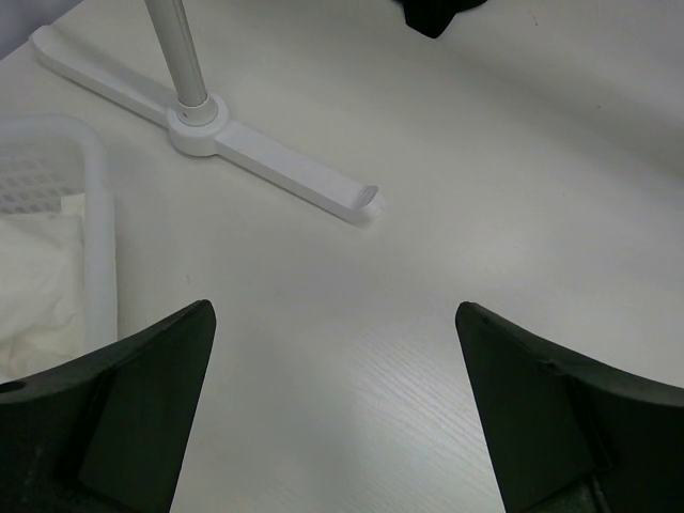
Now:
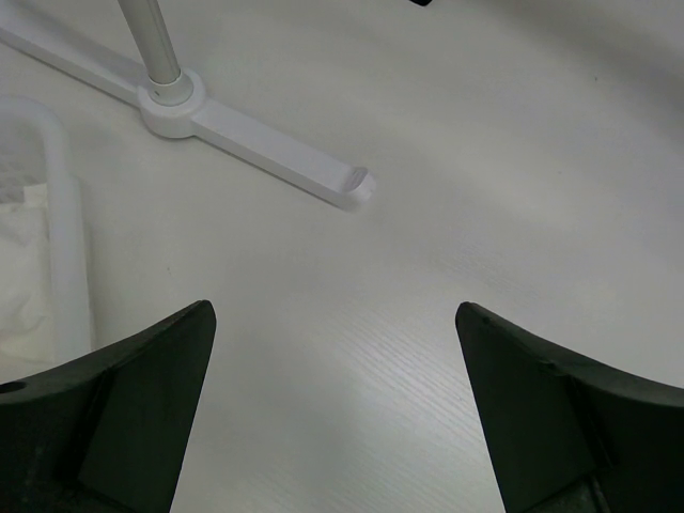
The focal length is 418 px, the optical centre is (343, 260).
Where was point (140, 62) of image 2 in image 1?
[170, 87]
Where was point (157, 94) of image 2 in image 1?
[185, 116]
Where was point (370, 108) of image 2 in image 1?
[382, 131]
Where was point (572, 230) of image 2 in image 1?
[576, 249]
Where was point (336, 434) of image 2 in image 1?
[343, 440]
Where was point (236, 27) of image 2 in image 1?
[259, 56]
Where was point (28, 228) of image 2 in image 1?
[64, 233]
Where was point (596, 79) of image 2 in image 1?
[600, 107]
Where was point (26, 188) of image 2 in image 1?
[63, 198]
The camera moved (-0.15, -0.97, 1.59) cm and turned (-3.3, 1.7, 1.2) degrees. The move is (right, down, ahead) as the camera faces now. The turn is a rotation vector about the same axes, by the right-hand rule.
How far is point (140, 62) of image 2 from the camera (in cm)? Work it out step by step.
Same point in image 1: (170, 87)
Lens distortion: small
With the camera's turn undone = (170, 87) rotated by (3.3, -1.7, -1.2) degrees = (147, 60)
Parallax in x = 147 − 140 = 7 px, too small to triangulate
Depth by eye ≈ 37.7 cm
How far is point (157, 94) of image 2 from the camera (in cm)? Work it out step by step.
Same point in image 1: (185, 116)
Lens distortion: small
With the camera's turn undone = (185, 116) rotated by (3.3, -1.7, -1.2) degrees = (164, 90)
Parallax in x = 164 − 157 = 7 px, too small to triangulate
Depth by eye ≈ 33.1 cm
